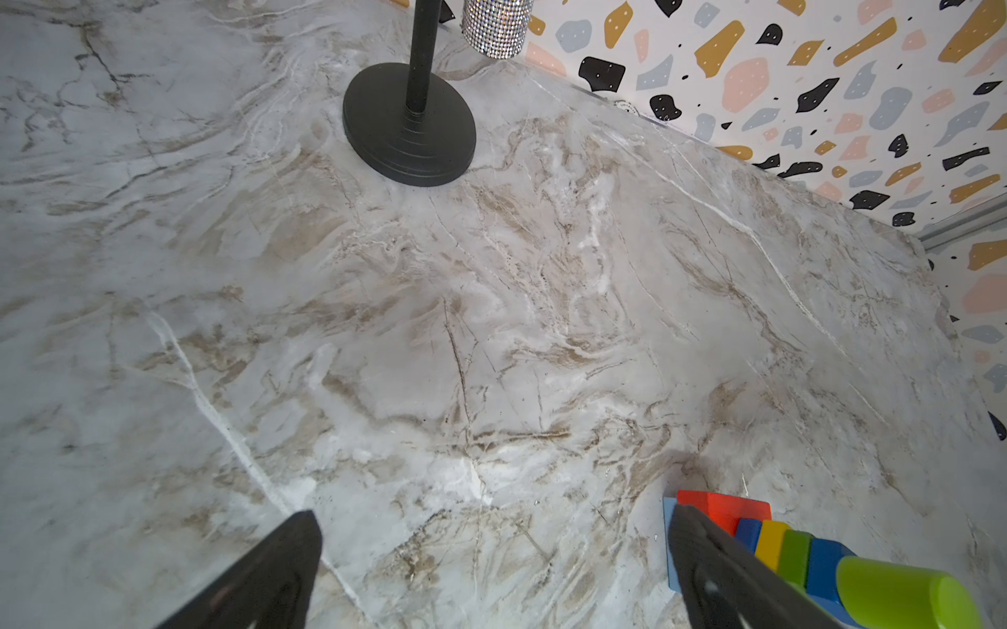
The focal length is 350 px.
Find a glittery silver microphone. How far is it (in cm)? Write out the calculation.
Pixel: (491, 40)
Endpoints: (462, 29), (526, 29)
Span in pixels = 526 - 462 = 64 px
Physical span ≈ 3.9 cm
Distance from the camera = focal length × physical span / span in pixels = 350 × 3.9 / 64 = 21.3 cm
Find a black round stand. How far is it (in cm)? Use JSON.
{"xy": [407, 116], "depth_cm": 29.9}
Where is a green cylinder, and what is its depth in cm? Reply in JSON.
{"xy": [889, 595], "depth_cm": 16.8}
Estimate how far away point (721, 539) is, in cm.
7.8
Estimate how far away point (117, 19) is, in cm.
26.3
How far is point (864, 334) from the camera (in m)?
0.46
